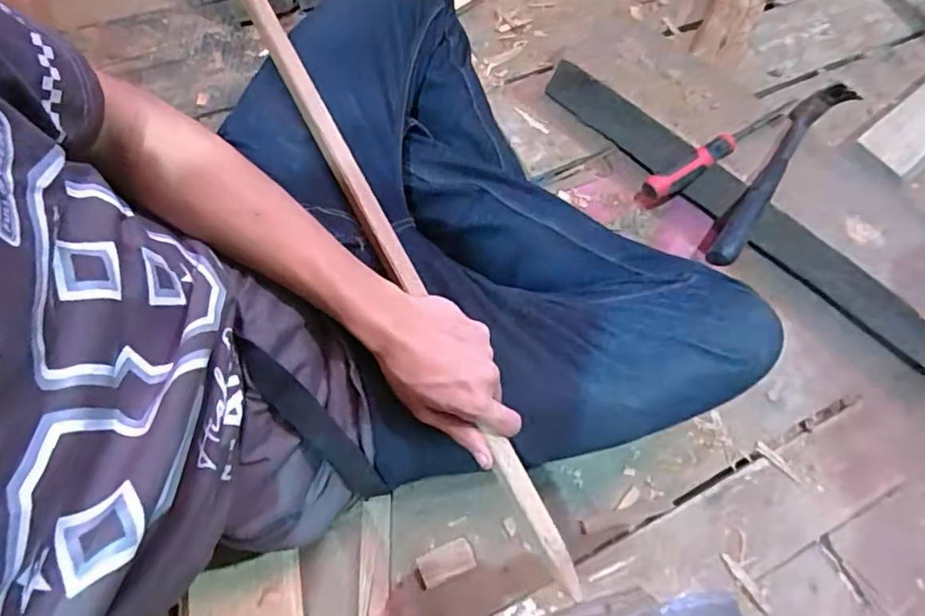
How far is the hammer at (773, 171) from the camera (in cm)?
65.3
